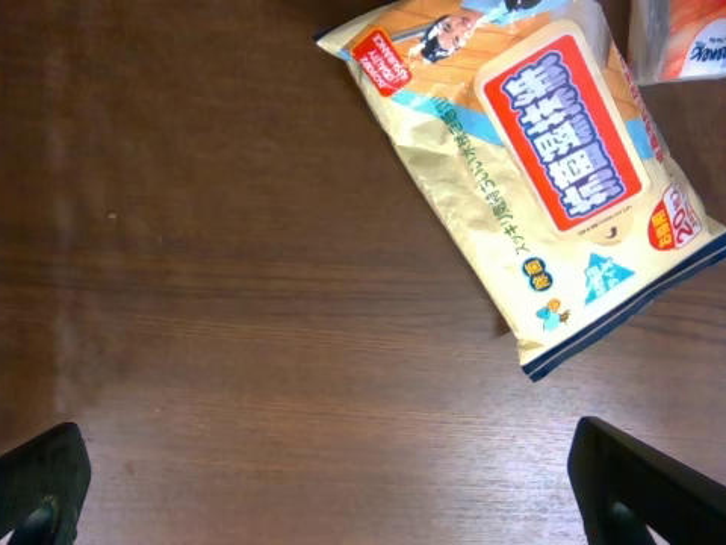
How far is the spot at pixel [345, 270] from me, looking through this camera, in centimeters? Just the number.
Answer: 28.3
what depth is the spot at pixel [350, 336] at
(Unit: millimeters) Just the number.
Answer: 292
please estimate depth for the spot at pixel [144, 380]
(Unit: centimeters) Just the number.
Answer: 28.3
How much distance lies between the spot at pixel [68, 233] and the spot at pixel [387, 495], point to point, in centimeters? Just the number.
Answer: 25.1
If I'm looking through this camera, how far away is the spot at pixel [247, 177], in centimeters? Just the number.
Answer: 26.5
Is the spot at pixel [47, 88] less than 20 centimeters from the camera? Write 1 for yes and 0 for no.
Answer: 0
